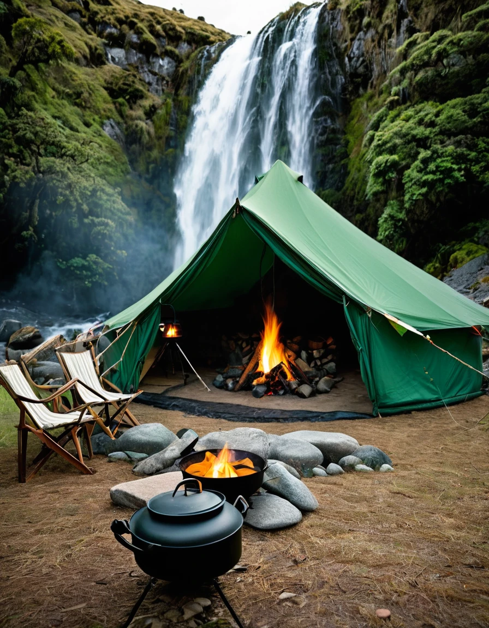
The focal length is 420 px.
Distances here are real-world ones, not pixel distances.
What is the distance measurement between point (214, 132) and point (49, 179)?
7100 mm

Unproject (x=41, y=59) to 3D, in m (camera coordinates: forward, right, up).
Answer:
(16.28, -7.79, 9.80)

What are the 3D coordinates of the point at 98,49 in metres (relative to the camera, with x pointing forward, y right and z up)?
(20.17, -6.95, 12.58)

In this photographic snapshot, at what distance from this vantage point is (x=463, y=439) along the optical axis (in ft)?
13.1

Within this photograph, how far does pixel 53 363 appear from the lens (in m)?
7.46

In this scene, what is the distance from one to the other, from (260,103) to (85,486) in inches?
674

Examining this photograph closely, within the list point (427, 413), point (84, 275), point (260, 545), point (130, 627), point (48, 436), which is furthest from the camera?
point (84, 275)

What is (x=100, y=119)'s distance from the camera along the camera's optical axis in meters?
18.8

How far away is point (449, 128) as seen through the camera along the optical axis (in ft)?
36.7

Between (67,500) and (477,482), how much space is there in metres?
2.72

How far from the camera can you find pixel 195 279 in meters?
6.43

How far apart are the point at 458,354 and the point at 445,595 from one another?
4.31 metres

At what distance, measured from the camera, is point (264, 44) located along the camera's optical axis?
17734 millimetres

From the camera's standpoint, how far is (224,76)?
19.2m

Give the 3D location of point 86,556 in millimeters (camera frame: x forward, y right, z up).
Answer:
(1965, -732, -1124)

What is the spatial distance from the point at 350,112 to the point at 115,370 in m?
13.9

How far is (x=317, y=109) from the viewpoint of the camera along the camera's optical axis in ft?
52.0

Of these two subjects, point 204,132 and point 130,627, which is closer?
point 130,627

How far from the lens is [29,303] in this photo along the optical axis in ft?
54.3

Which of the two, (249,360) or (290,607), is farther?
(249,360)

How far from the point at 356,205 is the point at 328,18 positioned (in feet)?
26.7

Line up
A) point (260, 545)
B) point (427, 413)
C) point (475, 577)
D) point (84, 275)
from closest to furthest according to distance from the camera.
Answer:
1. point (475, 577)
2. point (260, 545)
3. point (427, 413)
4. point (84, 275)
